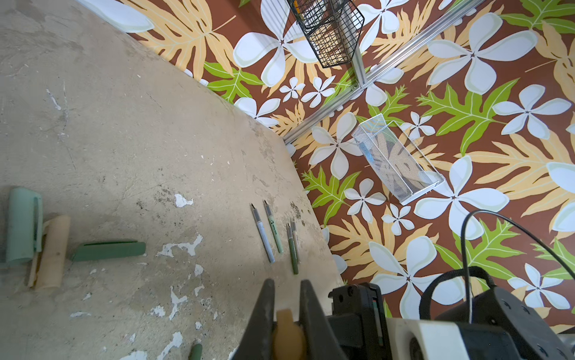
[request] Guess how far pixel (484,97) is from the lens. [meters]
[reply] 0.622
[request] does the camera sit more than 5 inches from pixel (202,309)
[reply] Yes
